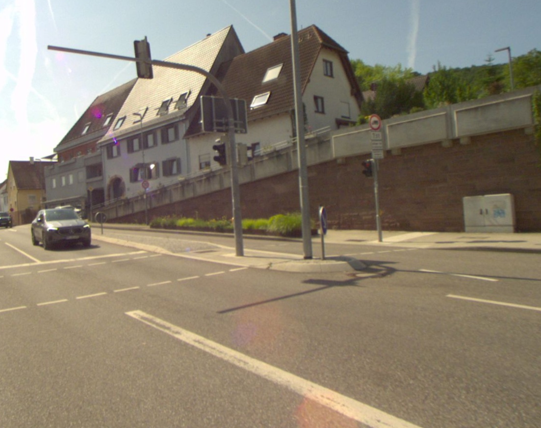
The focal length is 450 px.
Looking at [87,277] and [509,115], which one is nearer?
[87,277]

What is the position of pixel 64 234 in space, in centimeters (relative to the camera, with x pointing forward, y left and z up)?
(1570, 792, -79)

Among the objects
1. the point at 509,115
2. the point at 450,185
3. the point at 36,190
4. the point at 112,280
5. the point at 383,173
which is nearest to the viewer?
the point at 112,280

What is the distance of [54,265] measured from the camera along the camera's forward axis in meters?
12.2

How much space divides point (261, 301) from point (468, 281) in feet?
12.1

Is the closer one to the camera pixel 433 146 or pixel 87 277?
pixel 87 277

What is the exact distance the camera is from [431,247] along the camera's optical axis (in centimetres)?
1618

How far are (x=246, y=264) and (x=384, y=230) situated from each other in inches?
425

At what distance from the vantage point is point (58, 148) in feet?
171

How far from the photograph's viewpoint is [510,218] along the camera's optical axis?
57.6ft

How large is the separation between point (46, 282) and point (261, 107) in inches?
930

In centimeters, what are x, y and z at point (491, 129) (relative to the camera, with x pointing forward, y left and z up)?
(1768, -719, 292)

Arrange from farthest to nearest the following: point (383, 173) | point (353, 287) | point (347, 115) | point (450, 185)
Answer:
point (347, 115) → point (383, 173) → point (450, 185) → point (353, 287)

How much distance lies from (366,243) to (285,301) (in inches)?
434

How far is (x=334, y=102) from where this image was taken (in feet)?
107

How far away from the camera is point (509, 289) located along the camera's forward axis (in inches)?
324

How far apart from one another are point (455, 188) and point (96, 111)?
44351 mm

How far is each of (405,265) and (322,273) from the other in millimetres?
2888

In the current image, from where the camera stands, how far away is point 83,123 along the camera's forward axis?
2044 inches

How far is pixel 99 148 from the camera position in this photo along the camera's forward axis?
1851 inches

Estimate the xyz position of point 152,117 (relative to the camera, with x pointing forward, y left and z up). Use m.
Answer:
(36.07, 10.12, 8.06)

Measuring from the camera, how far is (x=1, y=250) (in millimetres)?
17280

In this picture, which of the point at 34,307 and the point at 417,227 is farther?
the point at 417,227
